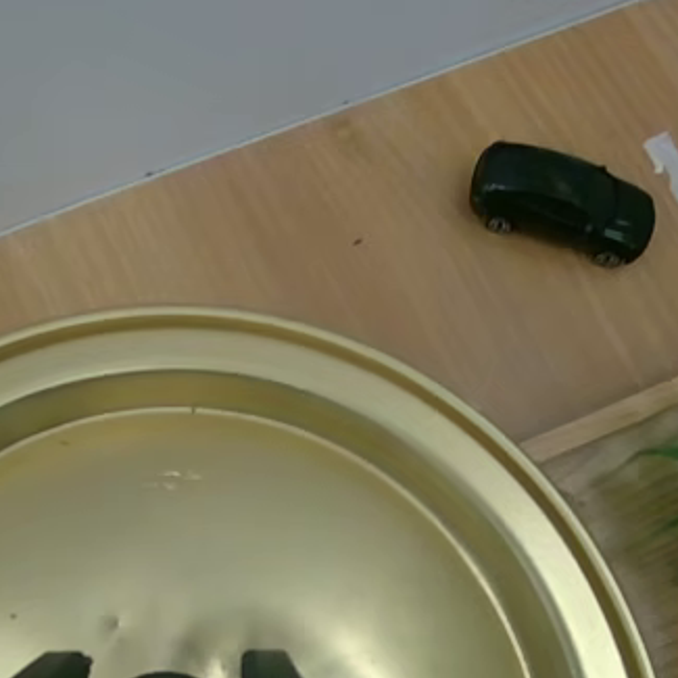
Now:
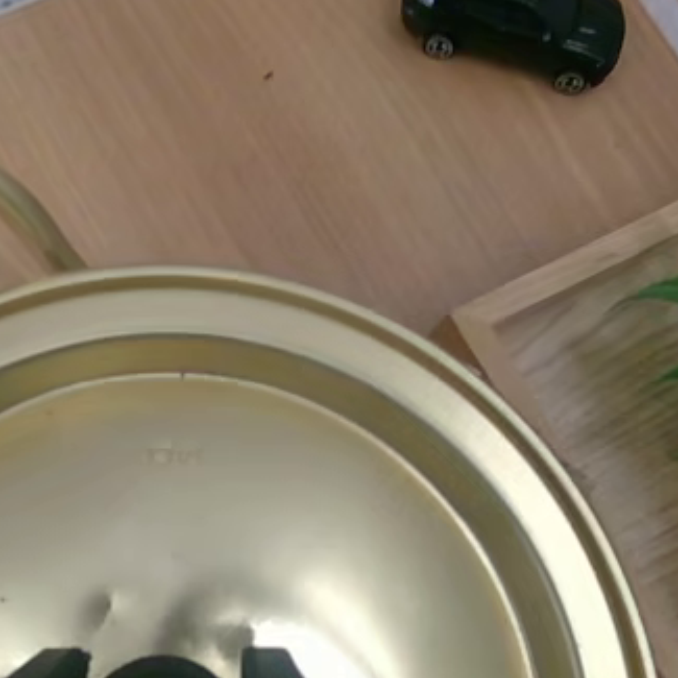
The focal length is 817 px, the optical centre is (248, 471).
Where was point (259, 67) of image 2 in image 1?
[350, 235]
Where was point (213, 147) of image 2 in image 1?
[309, 299]
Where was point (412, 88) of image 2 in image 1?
[475, 257]
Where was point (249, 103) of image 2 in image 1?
[340, 264]
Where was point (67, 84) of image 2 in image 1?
[194, 242]
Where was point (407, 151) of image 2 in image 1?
[469, 310]
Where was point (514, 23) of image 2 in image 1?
[562, 214]
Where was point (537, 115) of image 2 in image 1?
[579, 284]
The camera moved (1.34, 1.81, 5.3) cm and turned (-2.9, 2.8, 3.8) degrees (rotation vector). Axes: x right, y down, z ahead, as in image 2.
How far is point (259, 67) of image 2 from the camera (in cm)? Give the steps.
In image 1: (350, 235)
Lens distortion: small
With the camera's turn undone = (350, 235) rotated by (2.9, -2.8, -3.8) degrees = (294, 186)
Shift in y = 186 − 67 = 119 px
Pixels from centre = 186 − 471 = -285 px
Depth = (focal length × move down − pixels from centre × move ahead) ÷ shift = (817 × 1.81 − (-285) × 5.3) ÷ 119 = (1478.77 − (-1510.5)) ÷ 119 = 2989.27 ÷ 119 = 25.1 cm
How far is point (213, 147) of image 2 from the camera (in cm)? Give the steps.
In image 1: (309, 299)
Lens distortion: small
With the camera's turn undone = (309, 299) rotated by (2.9, -2.8, -3.8) degrees = (256, 253)
Shift in y = 253 − 147 = 106 px
Pixels from centre = 253 − 471 = -218 px
Depth = (focal length × move down − pixels from centre × move ahead) ÷ shift = (817 × 1.81 − (-218) × 5.3) ÷ 106 = (1478.77 − (-1155.4)) ÷ 106 = 2634.17 ÷ 106 = 24.9 cm
